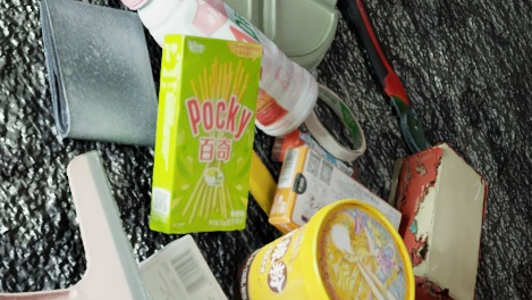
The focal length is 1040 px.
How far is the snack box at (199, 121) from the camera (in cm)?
84.3
